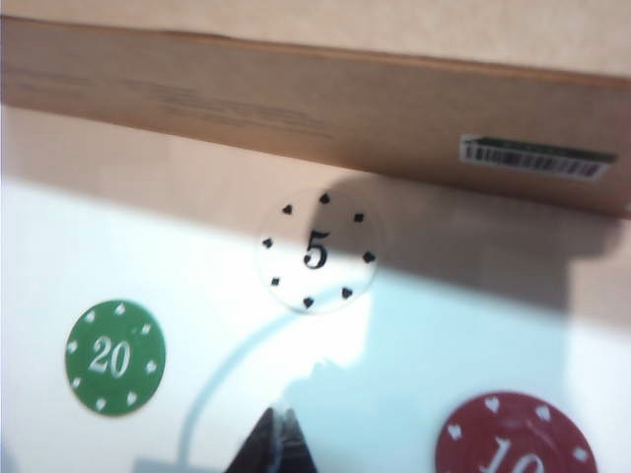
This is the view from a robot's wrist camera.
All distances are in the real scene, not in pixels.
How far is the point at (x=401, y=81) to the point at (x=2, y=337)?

Around 17.3cm.

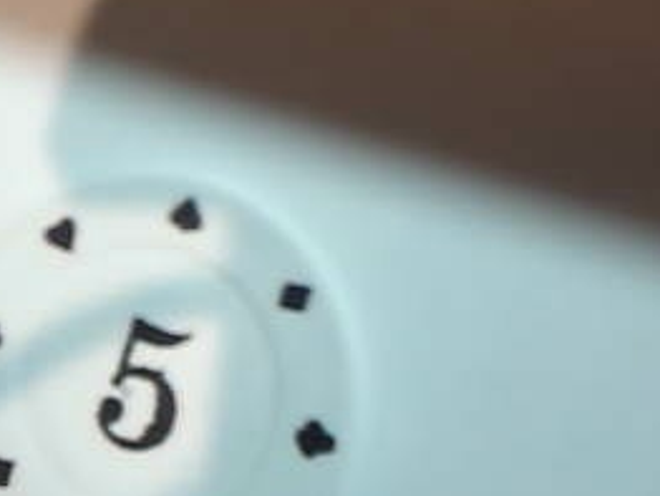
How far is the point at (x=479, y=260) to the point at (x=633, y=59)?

Around 2.2cm.

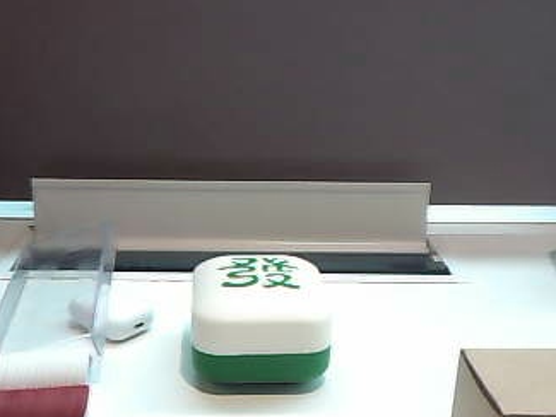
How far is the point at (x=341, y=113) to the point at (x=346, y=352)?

Around 28.5cm.

